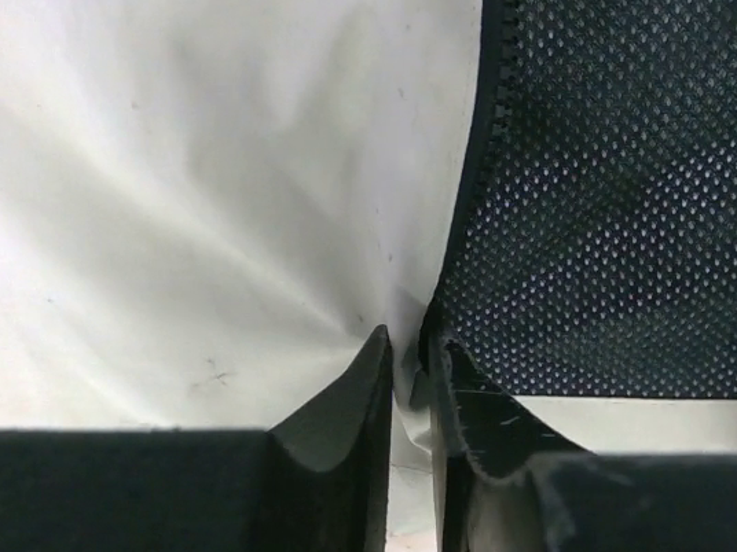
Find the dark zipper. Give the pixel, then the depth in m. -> (483, 135), 0.127m
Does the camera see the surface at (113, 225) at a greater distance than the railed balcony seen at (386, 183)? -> not in view
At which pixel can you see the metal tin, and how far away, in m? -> not in the image
